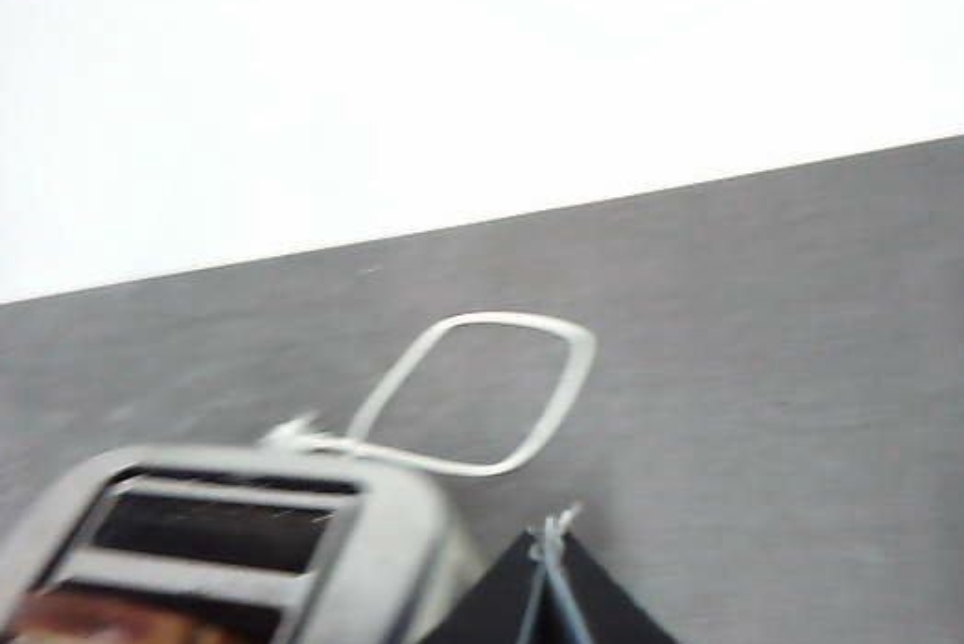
sideways and up-down gripper shift to the toaster near [371, 574]	85 millimetres to the left / 145 millimetres down
required end effector move to reach the bread near [131, 637]	192 millimetres to the left / 170 millimetres down / 194 millimetres forward
the toaster near [371, 574] depth along approach from the gripper tips	206 millimetres
